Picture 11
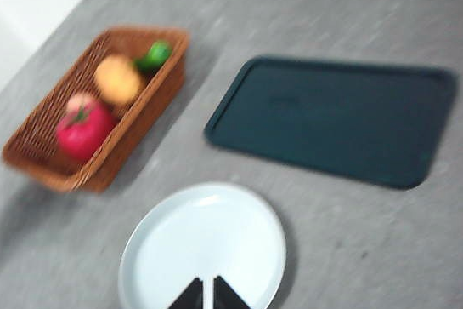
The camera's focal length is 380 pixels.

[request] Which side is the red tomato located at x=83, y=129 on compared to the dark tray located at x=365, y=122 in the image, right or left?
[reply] left
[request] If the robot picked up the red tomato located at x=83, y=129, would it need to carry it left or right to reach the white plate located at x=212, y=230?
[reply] right
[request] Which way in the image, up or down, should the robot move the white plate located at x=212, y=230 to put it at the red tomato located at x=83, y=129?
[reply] up
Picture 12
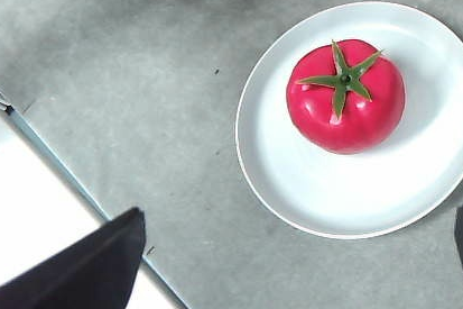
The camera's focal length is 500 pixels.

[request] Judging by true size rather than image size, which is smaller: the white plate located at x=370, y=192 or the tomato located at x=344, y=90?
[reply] the tomato
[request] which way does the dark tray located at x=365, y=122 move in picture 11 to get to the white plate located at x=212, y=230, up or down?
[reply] down
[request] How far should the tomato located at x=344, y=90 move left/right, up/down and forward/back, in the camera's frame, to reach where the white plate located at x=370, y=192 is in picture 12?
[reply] right by 0.8 inches / down by 2.8 inches / forward by 1.3 inches
